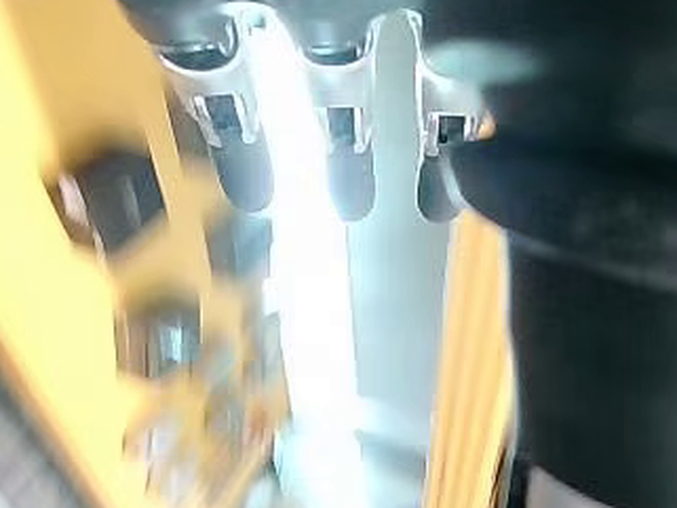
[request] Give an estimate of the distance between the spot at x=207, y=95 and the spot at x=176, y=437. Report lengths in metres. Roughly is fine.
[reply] 0.89 metres
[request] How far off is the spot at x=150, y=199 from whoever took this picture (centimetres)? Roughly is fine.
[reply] 72 centimetres
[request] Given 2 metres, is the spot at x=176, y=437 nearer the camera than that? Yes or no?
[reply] yes
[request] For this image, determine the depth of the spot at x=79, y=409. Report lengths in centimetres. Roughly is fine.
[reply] 78 centimetres
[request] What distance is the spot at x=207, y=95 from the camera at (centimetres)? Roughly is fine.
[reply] 13 centimetres
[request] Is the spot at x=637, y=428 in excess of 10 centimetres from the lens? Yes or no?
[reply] no
